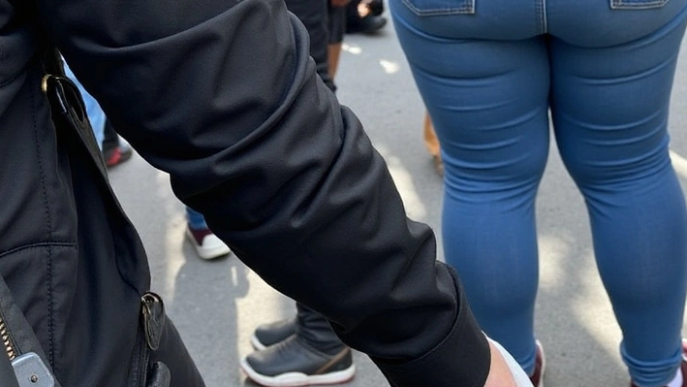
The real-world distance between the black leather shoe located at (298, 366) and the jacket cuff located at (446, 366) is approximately one hundred sixty-three centimetres.
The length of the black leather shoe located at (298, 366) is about twenty-five centimetres.
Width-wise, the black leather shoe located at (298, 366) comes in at eleven centimetres.
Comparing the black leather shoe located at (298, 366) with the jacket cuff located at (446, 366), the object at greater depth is the black leather shoe.
